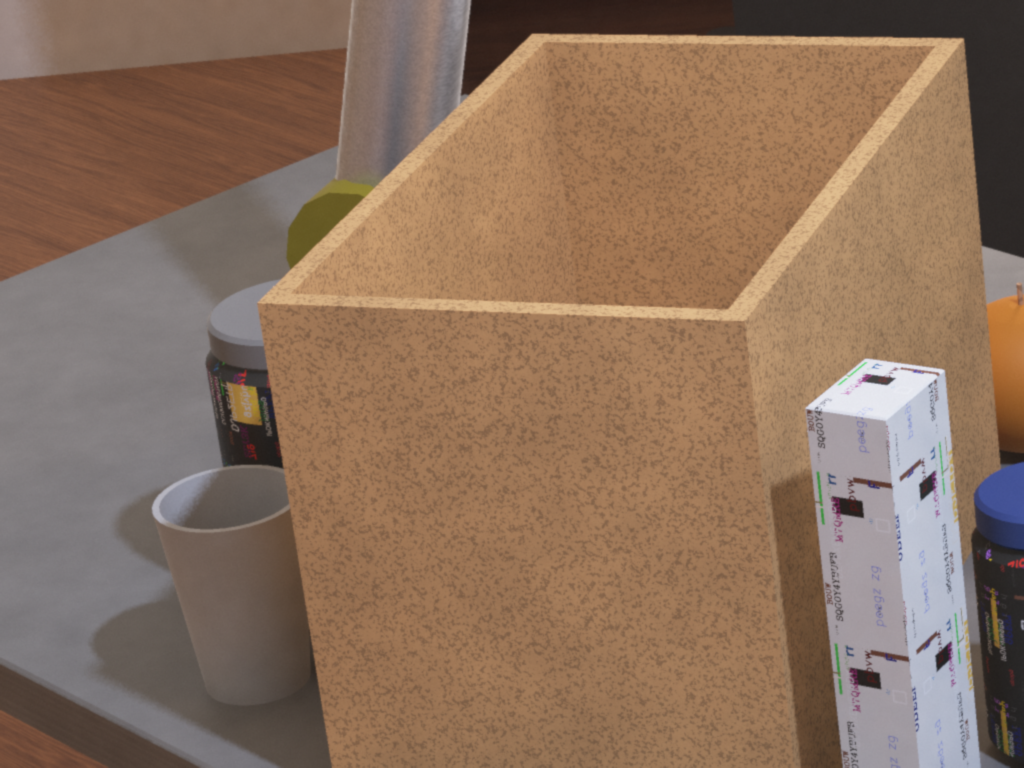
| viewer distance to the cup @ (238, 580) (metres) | 1.77 |
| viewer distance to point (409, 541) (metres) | 1.65 |
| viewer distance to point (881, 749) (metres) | 1.60 |
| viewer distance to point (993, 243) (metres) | 2.50 |
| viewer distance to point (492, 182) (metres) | 1.82 |
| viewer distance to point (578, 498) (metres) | 1.61 |
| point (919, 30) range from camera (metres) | 2.49 |
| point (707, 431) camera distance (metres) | 1.58 |
